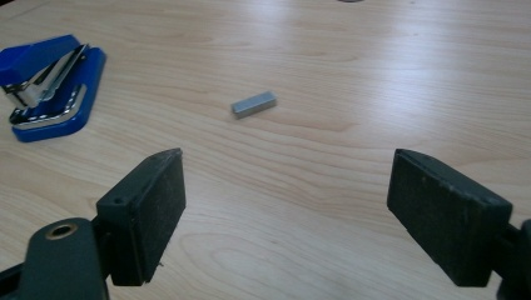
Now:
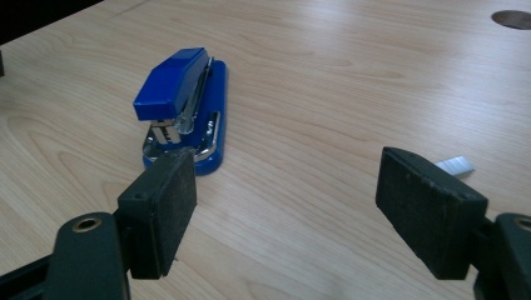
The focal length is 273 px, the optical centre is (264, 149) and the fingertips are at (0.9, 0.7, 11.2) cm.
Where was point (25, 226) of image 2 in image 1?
out of view
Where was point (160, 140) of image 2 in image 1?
[17, 106]
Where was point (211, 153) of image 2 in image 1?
[72, 115]
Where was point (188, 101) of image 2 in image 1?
[47, 74]
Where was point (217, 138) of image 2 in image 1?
[80, 104]
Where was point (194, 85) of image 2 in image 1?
[54, 63]
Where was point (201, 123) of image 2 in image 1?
[64, 93]
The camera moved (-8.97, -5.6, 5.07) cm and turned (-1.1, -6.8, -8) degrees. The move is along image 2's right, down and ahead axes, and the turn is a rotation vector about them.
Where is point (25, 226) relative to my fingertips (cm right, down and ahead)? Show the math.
Same point in image 1: out of view, so can't triangulate
Depth by eye ≈ 17.8 cm
Right of the camera ≈ -15.8 cm
Down from the camera ≈ 5.1 cm
From the fingertips = (right, down, depth) - fingertips = (-15.8, 5.1, 17.8) - (0.9, 0.7, 11.2) = (-16.7, 4.4, 6.6) cm
Would the fingertips close on that exact spot? no
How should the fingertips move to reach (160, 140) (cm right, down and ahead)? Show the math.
Same point in image 1: (17, 106)
Lens distortion: small
With the camera's turn undone = (17, 106) rotated by (1.1, 6.8, 8) degrees = (77, 76)
Parallax in x = 77 - 160 = -83 px
Pixels from centre = 77 - 264 = -187 px
Depth = (focal length × move right - pixels from centre × move ahead) / parallax = (273 × (-8.97) - (-187) × 5.07) / (-83) = (-2448.81 - (-948.09)) / (-83) = -1500.72 / (-83) = 18.1 cm
Right of the camera = (x - centre x) × depth / focal length = (160 - 264) × 18.1 / 273 = -6.9 cm
Down from the camera = (y - centre y) × depth / focal length = (140 - 149) × 18.1 / 273 = -0.6 cm
From the fingertips = (right, down, depth) - fingertips = (-6.9, -0.6, 18.1) - (0.9, 0.7, 11.2) = (-7.8, -1.3, 6.9) cm
Would the fingertips close on that exact spot? no
